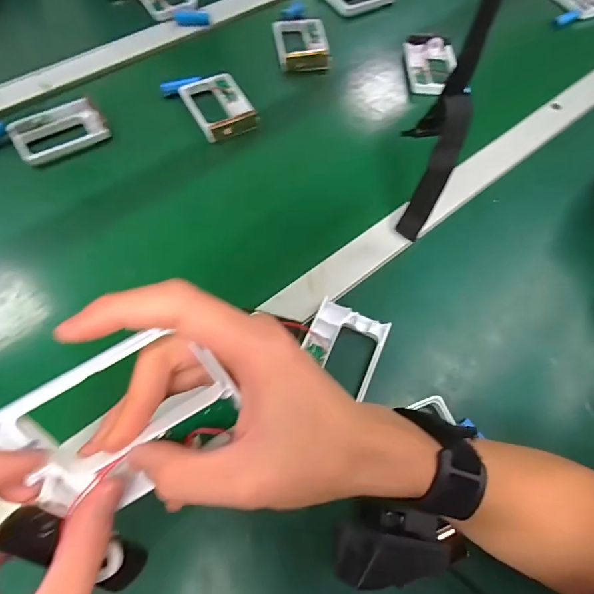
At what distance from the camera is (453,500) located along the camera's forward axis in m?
0.198

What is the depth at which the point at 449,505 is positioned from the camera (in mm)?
199

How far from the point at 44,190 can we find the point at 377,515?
0.477 m

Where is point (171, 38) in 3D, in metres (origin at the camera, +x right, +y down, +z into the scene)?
(-0.181, -0.374, 0.576)

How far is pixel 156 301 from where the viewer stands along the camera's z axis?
138 millimetres

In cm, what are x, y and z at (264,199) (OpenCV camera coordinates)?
(-4.2, -12.3, 50.2)

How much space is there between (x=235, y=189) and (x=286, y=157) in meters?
0.075

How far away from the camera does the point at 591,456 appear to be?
0.342 meters

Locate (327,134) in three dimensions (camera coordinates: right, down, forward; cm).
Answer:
(3.8, -20.1, 49.1)

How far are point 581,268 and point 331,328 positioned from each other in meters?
0.281

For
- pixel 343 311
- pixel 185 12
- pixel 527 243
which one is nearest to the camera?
pixel 343 311

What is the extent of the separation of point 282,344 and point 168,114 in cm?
45.4

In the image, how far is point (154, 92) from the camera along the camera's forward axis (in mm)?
514

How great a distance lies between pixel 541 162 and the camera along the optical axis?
0.484 m

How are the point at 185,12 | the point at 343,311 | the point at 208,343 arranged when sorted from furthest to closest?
the point at 185,12, the point at 343,311, the point at 208,343

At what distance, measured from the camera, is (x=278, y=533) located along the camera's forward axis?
0.319 m

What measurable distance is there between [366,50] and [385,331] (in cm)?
45.1

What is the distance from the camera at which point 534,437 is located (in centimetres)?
36.0

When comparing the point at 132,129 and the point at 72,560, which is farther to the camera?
the point at 132,129

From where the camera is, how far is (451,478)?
19.1cm

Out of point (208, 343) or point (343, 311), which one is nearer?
point (208, 343)

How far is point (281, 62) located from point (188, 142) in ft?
0.600

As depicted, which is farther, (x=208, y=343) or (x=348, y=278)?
(x=348, y=278)
